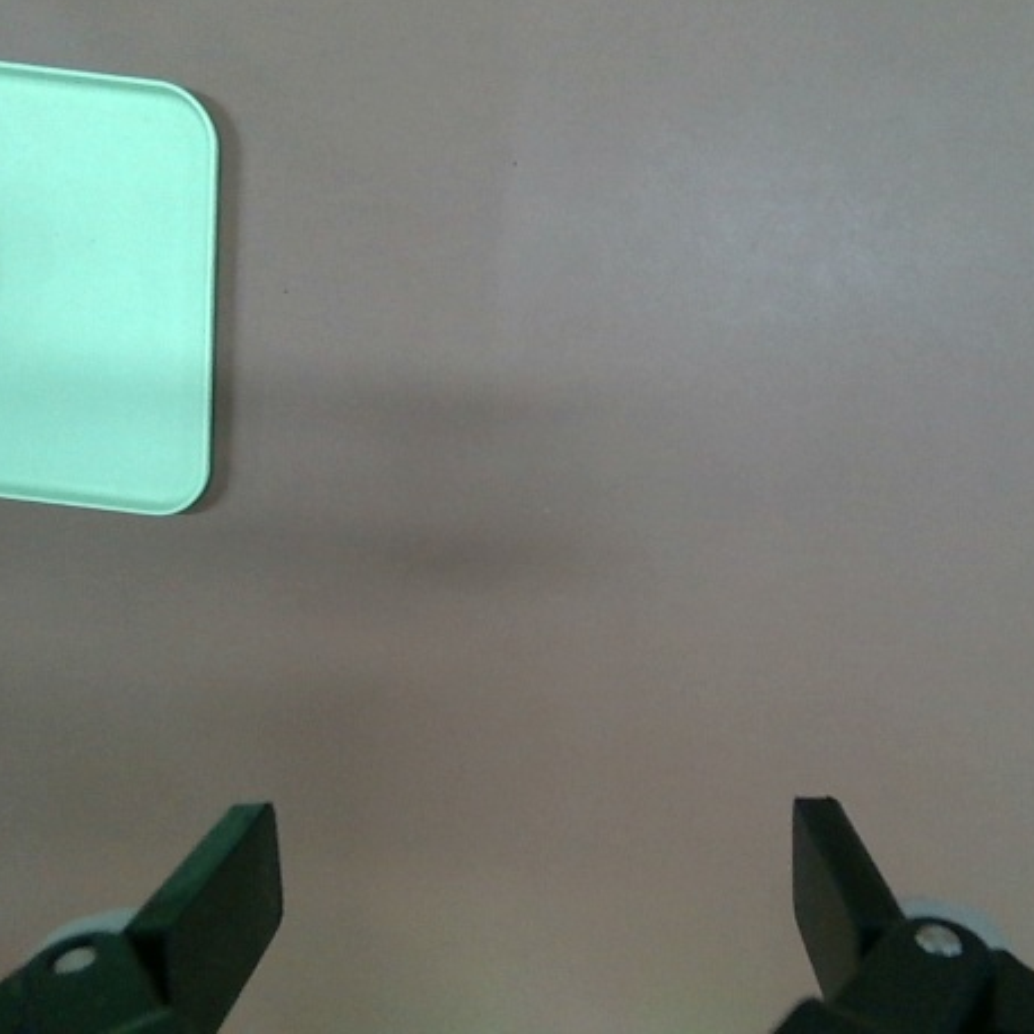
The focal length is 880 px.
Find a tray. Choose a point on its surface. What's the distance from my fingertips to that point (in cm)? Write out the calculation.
Where the fingertips would meet: pixel (537, 813), depth ≈ 16.4 cm
Tray: pixel (55, 378), depth ≈ 55.7 cm
Forward = object depth − fingertip depth = 55.7 − 16.4 = 39.3 cm
Right of the fingertips ≈ -33.6 cm
Down from the fingertips ≈ -13.5 cm
Straight-line distance = √(forward² + right² + down²) = √(39.3² + (-33.6)² + (-13.5)²) = 53.4 cm
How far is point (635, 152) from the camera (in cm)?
52.5
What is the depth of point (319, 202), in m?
0.54
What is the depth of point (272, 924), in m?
0.14
